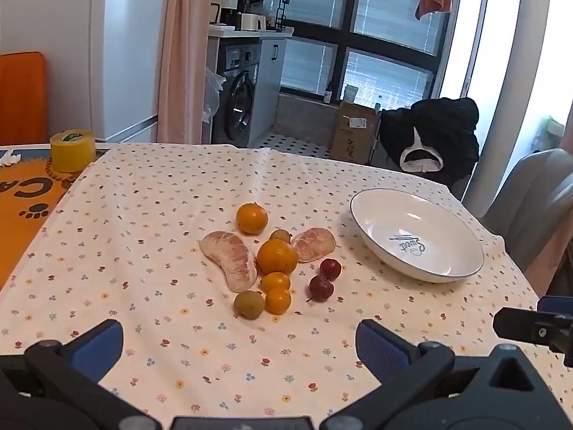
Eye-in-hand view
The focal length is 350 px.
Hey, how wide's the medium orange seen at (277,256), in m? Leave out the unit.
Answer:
0.043
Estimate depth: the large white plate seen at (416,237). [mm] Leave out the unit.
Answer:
475
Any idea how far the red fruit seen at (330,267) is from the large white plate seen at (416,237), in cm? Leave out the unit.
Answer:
19.2
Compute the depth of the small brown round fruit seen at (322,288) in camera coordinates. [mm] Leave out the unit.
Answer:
348
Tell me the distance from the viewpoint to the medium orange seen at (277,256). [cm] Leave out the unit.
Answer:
36.0
